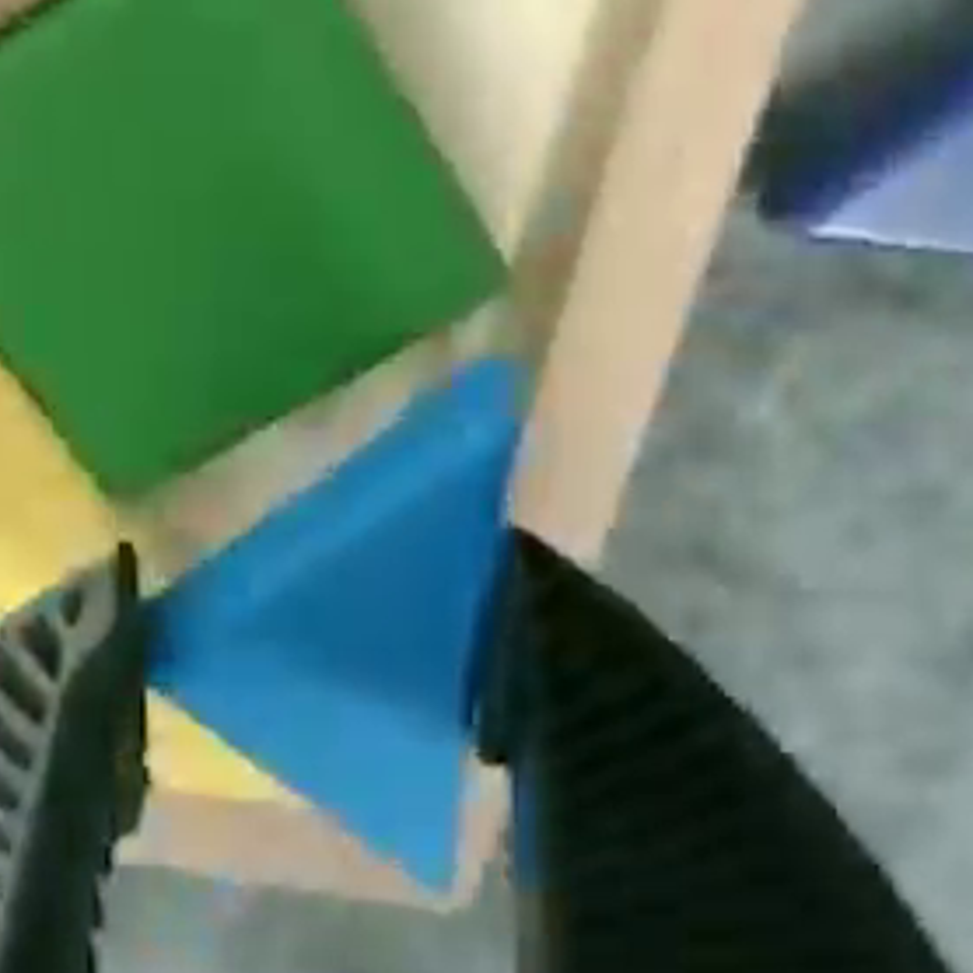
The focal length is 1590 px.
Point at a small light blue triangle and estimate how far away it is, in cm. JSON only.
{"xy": [355, 628], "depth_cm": 12.0}
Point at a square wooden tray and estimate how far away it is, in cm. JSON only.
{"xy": [666, 103], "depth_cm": 10.9}
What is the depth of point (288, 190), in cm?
10.5
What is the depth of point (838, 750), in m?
0.148
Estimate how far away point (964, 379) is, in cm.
12.7
